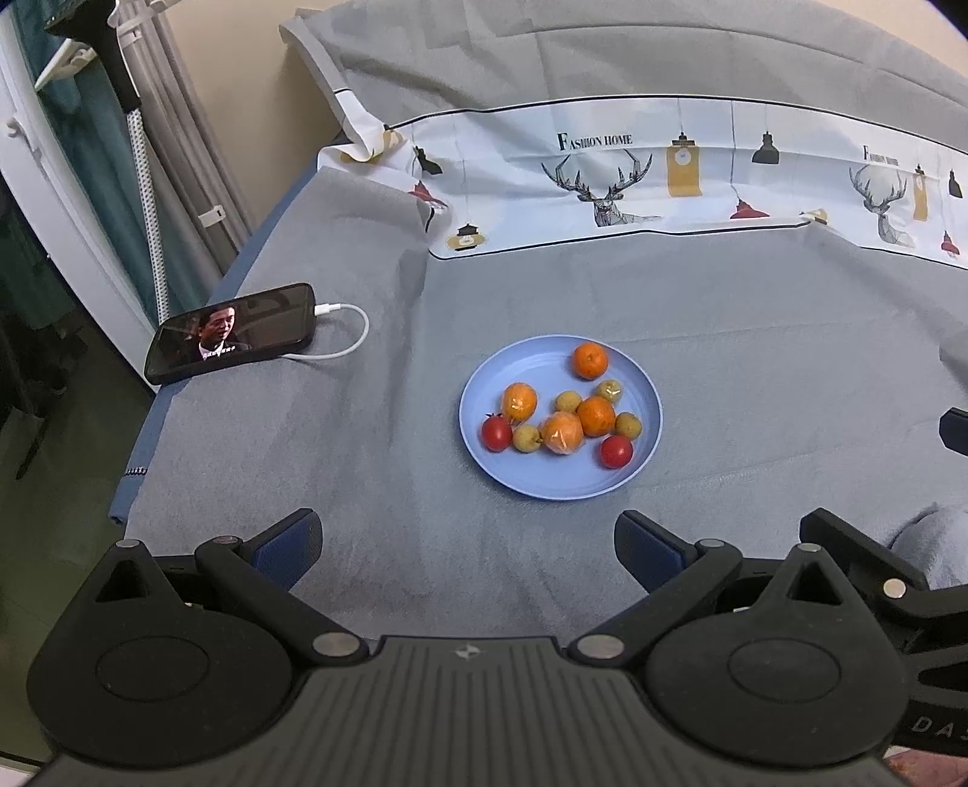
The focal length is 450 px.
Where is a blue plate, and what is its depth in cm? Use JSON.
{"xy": [539, 362], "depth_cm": 48.3}
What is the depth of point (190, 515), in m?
0.251
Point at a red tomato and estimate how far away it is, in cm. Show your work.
Pixel: (495, 430)
Opposite edges: (496, 414), (496, 451)
Apparent span = 451 - 414 = 37 px
Real span ~ 3.5 cm
Distance from the camera = focal length * real span / apparent span = 450 * 3.5 / 37 = 42.6 cm
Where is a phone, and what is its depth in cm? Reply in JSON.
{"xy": [260, 326], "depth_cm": 34.0}
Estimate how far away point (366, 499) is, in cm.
35.1
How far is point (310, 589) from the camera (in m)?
0.271
